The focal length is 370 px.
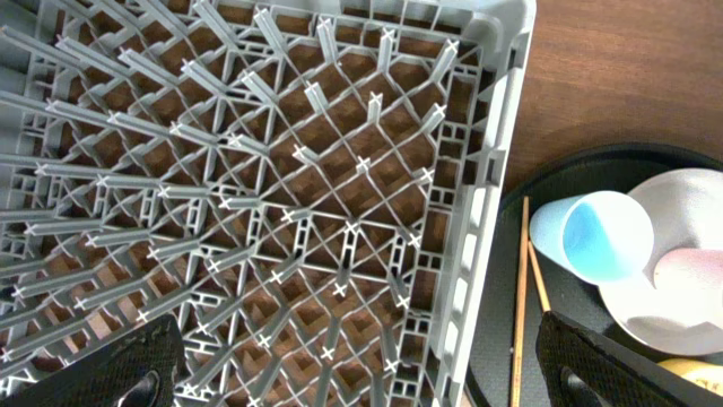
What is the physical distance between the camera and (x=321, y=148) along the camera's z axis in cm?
39.2

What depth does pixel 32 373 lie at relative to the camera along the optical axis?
403mm

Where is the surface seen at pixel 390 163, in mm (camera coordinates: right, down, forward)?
(29, -44, 389)

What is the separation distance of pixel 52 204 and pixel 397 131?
1.254 feet

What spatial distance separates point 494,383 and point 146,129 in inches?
17.50

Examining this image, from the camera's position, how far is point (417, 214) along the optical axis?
388 millimetres

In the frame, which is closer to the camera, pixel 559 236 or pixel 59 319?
pixel 559 236

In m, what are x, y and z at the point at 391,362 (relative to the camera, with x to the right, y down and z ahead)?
(0.026, 0.148, 0.344)

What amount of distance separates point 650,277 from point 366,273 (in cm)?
29.6

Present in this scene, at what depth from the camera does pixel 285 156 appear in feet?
1.285

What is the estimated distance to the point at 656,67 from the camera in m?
0.383

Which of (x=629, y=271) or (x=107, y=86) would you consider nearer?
(x=629, y=271)

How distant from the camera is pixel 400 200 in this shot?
389 mm

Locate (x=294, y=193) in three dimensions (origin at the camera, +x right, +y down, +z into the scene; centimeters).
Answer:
(-7.4, -1.1, 39.2)

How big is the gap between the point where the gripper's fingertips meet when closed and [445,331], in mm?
266

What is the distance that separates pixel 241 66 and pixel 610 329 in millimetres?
483

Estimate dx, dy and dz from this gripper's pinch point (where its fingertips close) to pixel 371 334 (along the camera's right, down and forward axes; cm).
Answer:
(0.9, 10.5, 29.8)

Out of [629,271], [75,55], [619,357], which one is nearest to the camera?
[619,357]

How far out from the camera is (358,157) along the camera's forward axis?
1.227ft

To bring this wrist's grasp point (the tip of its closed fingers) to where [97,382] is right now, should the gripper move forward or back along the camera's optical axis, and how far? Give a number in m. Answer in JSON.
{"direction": "back", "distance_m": 0.029}

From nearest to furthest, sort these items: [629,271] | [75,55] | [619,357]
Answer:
[619,357] → [629,271] → [75,55]

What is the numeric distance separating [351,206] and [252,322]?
165mm

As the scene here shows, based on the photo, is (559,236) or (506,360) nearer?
(559,236)

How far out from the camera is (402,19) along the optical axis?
37.5cm

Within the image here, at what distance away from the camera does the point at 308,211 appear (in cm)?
38.6

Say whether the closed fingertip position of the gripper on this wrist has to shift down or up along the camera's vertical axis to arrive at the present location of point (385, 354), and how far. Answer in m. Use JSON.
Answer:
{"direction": "down", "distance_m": 0.110}

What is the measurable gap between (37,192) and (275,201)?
0.855ft
